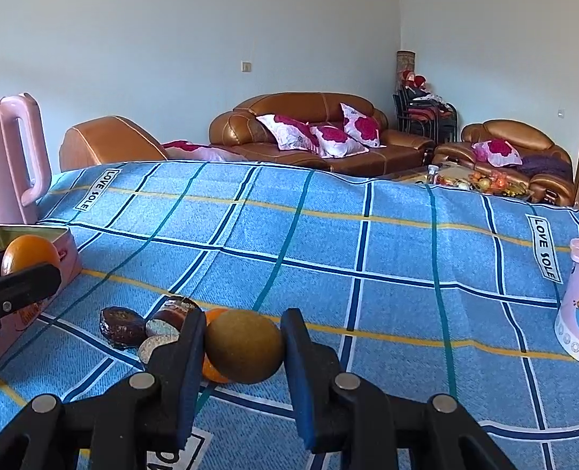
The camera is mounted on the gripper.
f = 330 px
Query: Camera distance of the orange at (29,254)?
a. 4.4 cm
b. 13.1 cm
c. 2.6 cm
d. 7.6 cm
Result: b. 13.1 cm
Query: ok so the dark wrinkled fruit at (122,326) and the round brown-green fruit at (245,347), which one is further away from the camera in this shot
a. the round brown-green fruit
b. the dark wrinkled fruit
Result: b. the dark wrinkled fruit
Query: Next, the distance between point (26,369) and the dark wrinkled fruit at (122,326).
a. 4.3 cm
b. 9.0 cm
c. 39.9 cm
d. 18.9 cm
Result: b. 9.0 cm
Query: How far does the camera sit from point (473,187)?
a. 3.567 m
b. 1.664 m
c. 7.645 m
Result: b. 1.664 m
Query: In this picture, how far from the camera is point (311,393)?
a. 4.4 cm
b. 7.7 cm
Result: b. 7.7 cm
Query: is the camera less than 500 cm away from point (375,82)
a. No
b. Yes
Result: b. Yes
